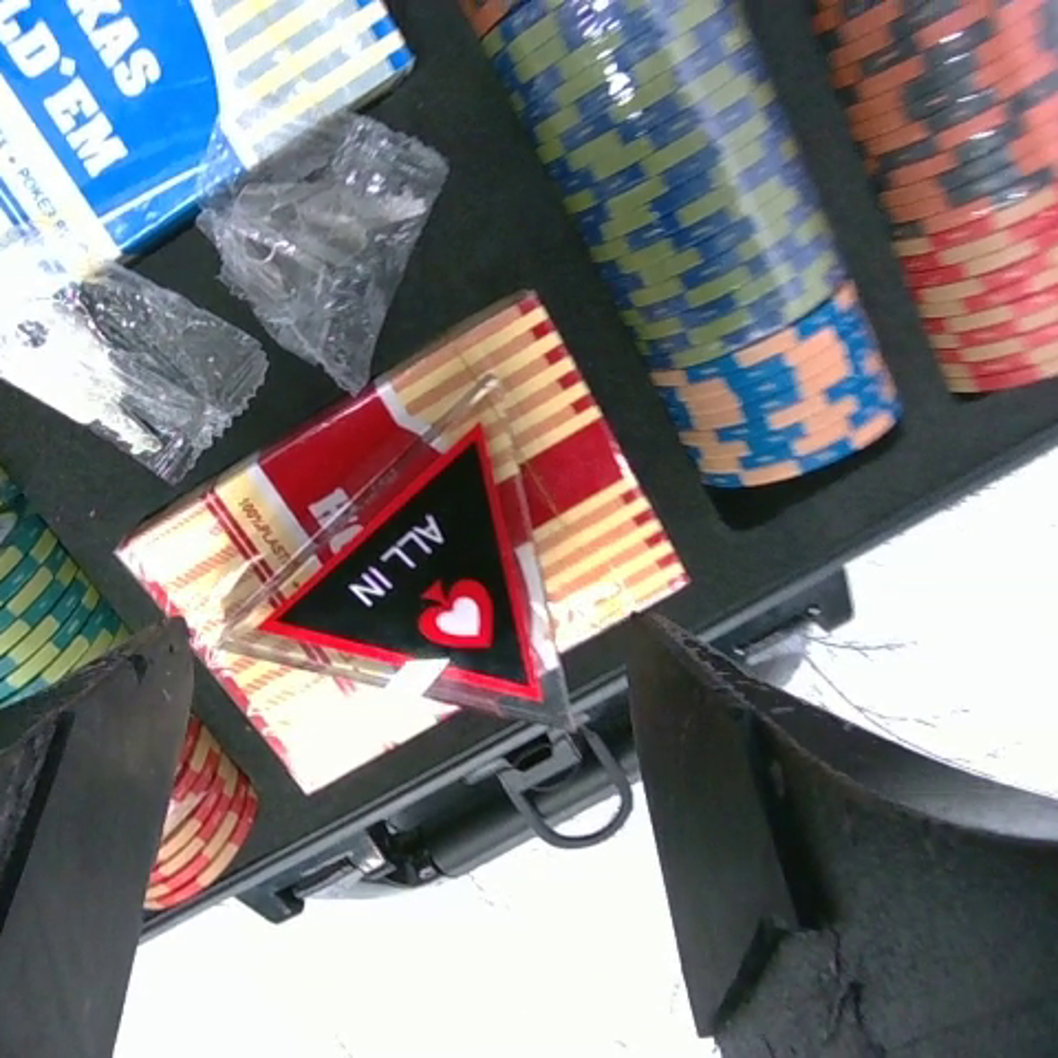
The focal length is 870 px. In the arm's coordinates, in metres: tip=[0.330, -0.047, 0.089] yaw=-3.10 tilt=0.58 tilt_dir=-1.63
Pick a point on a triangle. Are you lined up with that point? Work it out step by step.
Triangle: pixel (428, 585)
Spot straight below the gripper: (402, 616)
Error right in the image ≈ 0.004 m
Error up in the image ≈ 0.007 m
Image right, in the arm's axes = (cos(yaw), sin(yaw)) = (cos(-3.10), sin(-3.10)) = (-0.999, -0.042)
Image up, in the arm's axes = (-sin(yaw), cos(yaw)) = (0.042, -0.999)
Move = error right × image right + error up × image up = 0.004 × (-0.999, -0.042) + 0.007 × (0.042, -0.999) = (-0.004, -0.007) m
Target = tip + move = (0.330, -0.047) + (-0.004, -0.007) = (0.326, -0.054) m
Distance to move = √((-0.004)² + (-0.007)²) = 0.008 m
Lined up (within 0.02 m)? 0.008 < 0.02, so yes
